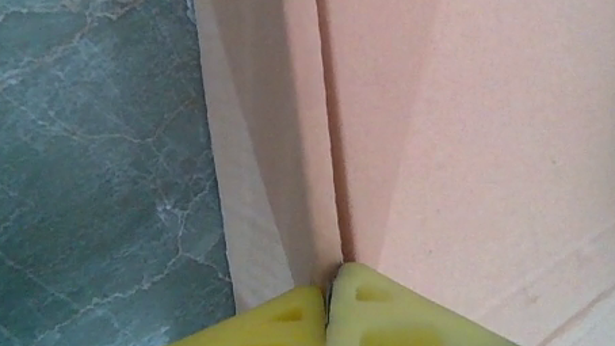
[INFO] the paper box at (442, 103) ahead of fingertips along the gripper's axis: 32 mm
[INFO] the paper box sideways correction: right: 24 mm
